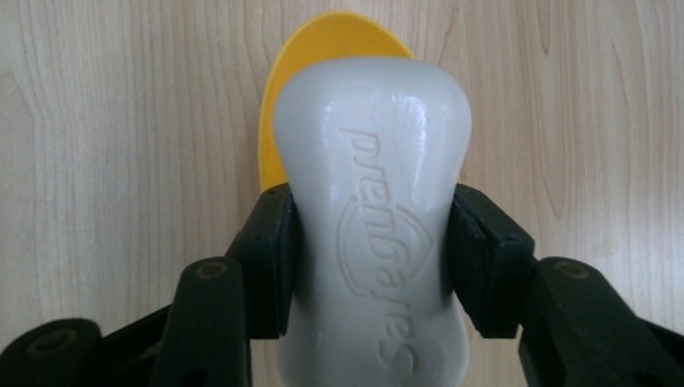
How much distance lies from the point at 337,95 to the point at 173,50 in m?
0.14

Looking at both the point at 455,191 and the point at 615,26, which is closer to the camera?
the point at 455,191

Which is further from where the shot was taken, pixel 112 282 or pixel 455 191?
pixel 112 282

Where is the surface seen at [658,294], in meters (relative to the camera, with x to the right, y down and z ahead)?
(0.199, 0.064, 0.219)

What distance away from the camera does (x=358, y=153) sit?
0.08 metres

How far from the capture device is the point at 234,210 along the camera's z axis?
0.582ft

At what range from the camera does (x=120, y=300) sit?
16.7 cm

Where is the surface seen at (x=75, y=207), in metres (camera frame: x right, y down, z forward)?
(-0.126, 0.007, 0.165)

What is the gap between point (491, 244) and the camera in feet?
0.23

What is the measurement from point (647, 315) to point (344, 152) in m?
0.25

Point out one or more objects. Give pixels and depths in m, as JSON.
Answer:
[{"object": "glossy white soap bar", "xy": [371, 226], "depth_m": 0.079}]

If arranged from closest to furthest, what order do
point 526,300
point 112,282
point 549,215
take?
point 526,300, point 112,282, point 549,215

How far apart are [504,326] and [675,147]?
0.797 ft

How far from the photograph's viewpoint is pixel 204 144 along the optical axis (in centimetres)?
17.6

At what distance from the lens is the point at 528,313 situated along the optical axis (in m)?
0.07

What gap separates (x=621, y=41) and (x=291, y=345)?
268 millimetres

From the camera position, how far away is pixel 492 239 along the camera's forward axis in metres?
0.07

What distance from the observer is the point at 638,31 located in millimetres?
223
